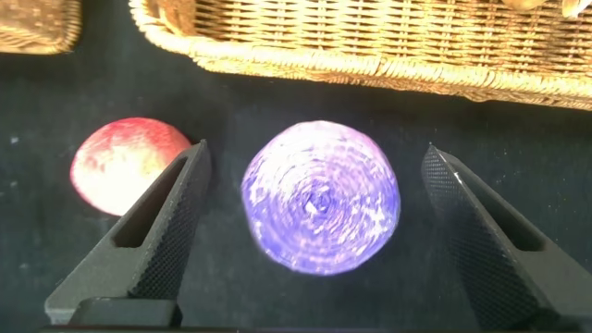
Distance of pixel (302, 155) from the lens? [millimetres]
The depth is 118mm.
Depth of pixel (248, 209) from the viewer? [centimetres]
Approximately 12.4cm.
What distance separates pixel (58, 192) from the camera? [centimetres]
Close to 25.0cm.
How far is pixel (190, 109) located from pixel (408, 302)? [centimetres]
Around 23.2cm, point to point.
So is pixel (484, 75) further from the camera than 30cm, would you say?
no
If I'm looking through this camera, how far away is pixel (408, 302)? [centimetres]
Somewhere near 24.3cm.
